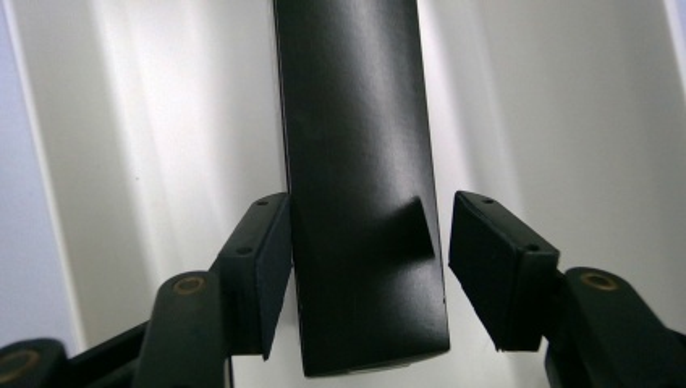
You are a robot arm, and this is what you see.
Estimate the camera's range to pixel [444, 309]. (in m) Estimated at 0.095 metres.
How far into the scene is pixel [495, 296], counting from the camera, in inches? It's roughly 3.0 inches from the lens.
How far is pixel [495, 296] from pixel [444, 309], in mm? The distance is about 21 millimetres.
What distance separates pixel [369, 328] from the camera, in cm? The camera is 9.1 centimetres from pixel [369, 328].
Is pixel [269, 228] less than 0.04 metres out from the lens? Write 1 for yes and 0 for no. 0
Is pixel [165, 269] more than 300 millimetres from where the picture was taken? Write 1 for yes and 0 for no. 0
